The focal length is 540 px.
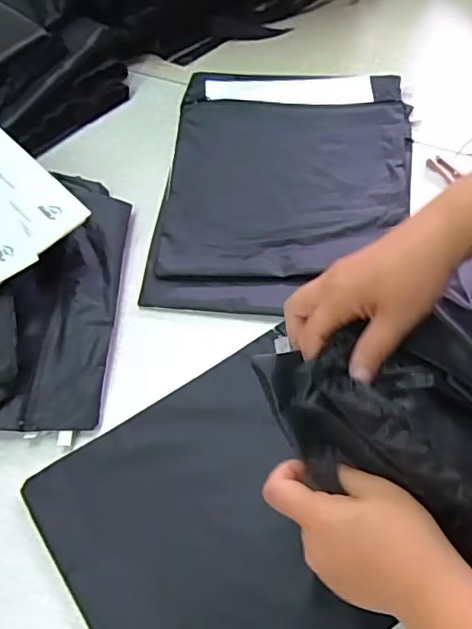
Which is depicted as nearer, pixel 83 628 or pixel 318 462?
pixel 318 462

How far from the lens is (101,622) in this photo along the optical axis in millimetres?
414

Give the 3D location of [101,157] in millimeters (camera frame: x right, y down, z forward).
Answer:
(-152, -182, 705)

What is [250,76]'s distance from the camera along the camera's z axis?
75.9 centimetres

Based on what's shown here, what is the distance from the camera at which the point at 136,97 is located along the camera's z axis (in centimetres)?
77.2

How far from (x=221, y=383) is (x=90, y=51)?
474mm

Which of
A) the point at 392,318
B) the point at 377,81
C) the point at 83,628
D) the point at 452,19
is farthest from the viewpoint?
the point at 452,19

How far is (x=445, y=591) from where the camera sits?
0.275 meters

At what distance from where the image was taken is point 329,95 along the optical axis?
2.388 feet

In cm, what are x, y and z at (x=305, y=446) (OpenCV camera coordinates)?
(5.1, 9.3, 36.1)

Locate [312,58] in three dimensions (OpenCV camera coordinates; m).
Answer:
(0.115, -0.344, 0.778)

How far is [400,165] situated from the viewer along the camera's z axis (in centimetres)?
64.0

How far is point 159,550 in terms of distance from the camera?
0.434 m

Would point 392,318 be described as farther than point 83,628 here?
No

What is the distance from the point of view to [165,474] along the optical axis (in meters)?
0.473

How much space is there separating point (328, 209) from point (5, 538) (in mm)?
455

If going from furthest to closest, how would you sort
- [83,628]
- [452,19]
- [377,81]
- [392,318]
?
[452,19], [377,81], [83,628], [392,318]

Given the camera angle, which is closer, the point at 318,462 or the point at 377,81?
the point at 318,462

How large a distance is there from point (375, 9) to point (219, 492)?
2.462 ft

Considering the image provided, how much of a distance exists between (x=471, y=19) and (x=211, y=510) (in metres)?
0.818

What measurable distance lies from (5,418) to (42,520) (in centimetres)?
10.1

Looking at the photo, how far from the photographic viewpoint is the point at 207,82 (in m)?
0.735

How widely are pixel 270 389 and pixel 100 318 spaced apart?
0.816ft
